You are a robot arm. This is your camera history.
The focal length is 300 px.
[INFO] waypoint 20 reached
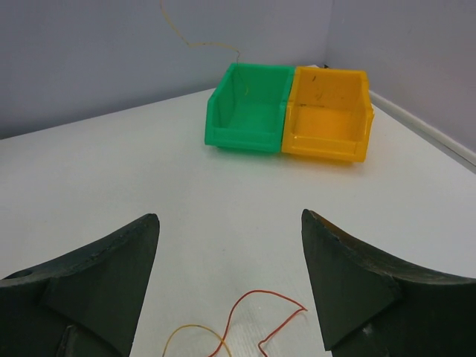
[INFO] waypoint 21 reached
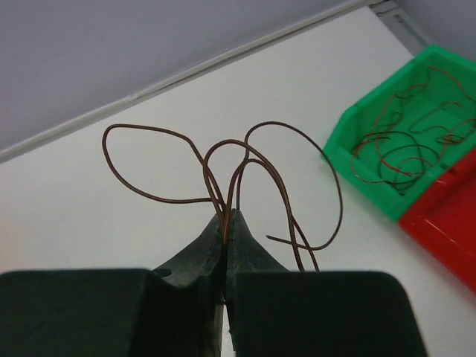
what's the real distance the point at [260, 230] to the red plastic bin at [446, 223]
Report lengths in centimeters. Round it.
21 cm
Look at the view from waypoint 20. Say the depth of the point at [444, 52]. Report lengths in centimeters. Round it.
46 cm
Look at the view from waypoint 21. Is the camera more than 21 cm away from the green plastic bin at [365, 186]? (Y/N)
Y
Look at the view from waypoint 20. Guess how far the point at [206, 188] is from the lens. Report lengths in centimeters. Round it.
43 cm
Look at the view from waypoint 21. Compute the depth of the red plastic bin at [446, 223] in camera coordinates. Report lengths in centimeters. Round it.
32 cm
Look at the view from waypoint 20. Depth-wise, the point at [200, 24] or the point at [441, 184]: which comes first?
The point at [441, 184]
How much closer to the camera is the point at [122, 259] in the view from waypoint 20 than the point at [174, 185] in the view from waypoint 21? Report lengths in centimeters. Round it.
36 cm
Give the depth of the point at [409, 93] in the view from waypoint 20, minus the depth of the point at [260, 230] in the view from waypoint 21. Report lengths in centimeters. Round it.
16 cm
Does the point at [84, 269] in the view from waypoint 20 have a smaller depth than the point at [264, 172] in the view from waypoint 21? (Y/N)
Y
